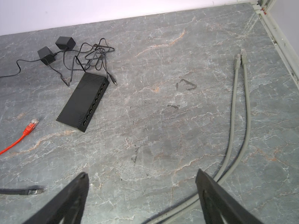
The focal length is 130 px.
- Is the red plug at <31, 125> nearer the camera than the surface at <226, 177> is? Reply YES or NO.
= NO
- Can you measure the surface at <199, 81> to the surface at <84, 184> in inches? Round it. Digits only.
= 12
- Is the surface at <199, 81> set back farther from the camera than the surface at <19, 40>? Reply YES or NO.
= NO
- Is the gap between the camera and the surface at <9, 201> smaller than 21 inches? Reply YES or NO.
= YES
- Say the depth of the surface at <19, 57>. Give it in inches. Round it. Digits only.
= 17
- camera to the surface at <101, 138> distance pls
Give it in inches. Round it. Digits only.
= 11
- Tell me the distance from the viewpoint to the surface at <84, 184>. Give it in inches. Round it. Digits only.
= 3
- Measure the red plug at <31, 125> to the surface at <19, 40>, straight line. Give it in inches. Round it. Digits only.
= 17
